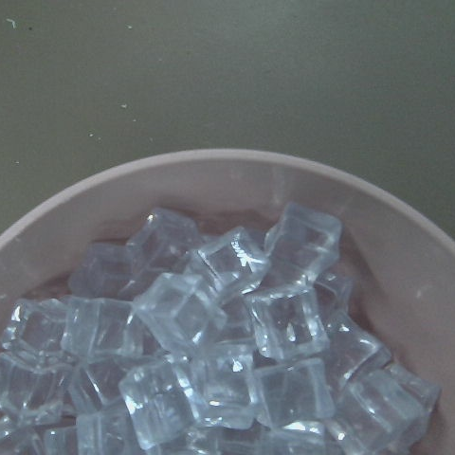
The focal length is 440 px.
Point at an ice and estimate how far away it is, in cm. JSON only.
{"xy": [288, 327], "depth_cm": 16.2}
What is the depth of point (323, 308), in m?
0.168
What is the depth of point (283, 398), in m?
0.161
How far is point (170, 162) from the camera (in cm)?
14.0
